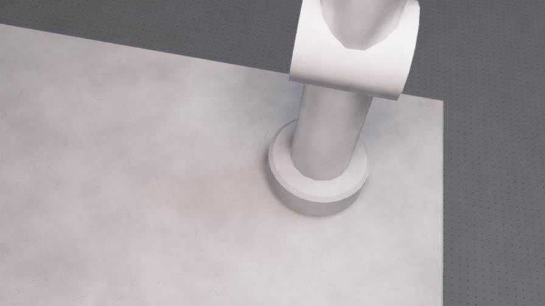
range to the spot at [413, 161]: 64.5 cm
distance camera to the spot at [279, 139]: 60.3 cm
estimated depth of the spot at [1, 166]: 60.1 cm
